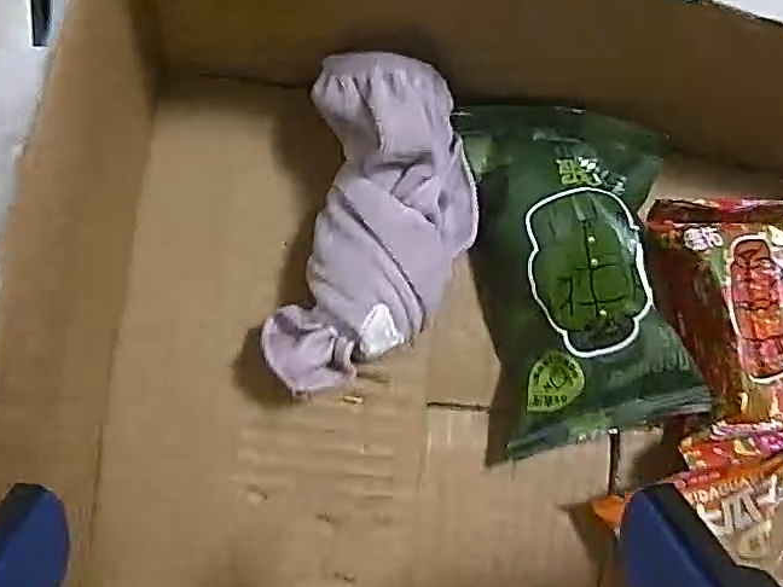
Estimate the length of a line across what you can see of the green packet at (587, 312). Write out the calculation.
Physical span ≈ 12.2 cm
Edges: (568, 108), (599, 436)
Apparent span = √((599 - 568)² + (436 - 108)²) = 329 px
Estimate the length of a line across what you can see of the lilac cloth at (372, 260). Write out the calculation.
Physical span ≈ 11.0 cm
Edges: (347, 382), (415, 59)
Apparent span = √((415 - 347)² + (382 - 59)²) = 330 px
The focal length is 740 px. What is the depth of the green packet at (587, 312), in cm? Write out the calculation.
Depth = focal length × physical span / apparent span = 740 × 12.2 / 329 = 27.4 cm
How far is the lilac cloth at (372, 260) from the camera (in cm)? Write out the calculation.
Depth = focal length × physical span / apparent span = 740 × 11.0 / 330 = 24.7 cm
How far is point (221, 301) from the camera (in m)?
0.27
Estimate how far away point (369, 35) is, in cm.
23.9
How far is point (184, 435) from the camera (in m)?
0.26
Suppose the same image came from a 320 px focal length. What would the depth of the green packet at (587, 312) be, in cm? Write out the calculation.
Depth = focal length × physical span / apparent span = 320 × 12.2 / 329 = 11.9 cm
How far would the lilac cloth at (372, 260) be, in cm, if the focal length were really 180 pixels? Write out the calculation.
Depth = focal length × physical span / apparent span = 180 × 11.0 / 330 = 6.0 cm
